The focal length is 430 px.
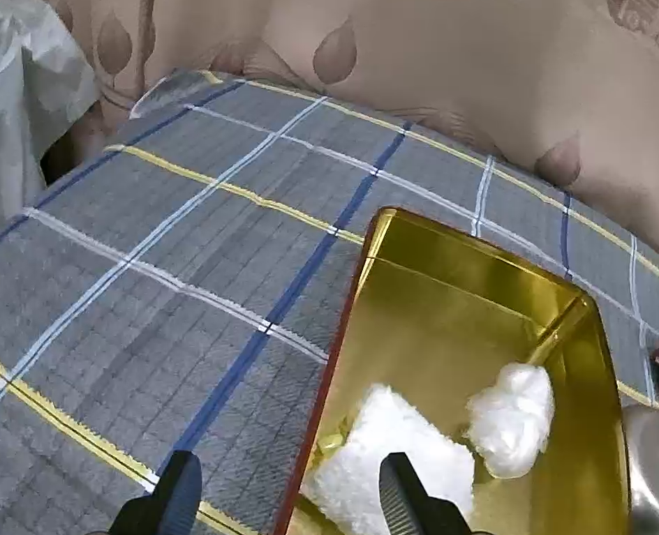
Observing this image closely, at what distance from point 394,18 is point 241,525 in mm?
484

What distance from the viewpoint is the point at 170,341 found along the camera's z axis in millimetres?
220

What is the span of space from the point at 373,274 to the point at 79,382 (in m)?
0.196

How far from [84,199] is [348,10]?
1.158 feet

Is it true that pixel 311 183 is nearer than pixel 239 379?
No

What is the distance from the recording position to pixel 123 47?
433 millimetres

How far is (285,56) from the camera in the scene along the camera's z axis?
1.627 feet

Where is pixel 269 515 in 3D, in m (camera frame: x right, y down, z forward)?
(-0.025, 0.109, 0.165)

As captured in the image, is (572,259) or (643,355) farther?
(572,259)

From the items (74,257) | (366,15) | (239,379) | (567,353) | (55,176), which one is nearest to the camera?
(239,379)

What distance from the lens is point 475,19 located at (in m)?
0.379

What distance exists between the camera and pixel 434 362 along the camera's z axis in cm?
25.2

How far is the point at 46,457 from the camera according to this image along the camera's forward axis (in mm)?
154

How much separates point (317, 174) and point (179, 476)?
313 mm

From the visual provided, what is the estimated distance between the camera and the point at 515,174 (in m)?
0.461

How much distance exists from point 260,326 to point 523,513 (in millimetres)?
187

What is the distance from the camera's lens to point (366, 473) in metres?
0.147

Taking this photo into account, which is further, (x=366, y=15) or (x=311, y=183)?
(x=366, y=15)

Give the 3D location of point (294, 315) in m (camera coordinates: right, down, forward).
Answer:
(-0.020, 0.029, 0.253)

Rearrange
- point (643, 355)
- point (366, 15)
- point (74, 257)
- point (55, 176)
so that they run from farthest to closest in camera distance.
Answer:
point (55, 176)
point (366, 15)
point (643, 355)
point (74, 257)

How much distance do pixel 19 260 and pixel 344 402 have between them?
229mm

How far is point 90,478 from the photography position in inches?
6.09

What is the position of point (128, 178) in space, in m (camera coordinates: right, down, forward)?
(-0.159, -0.077, 0.316)
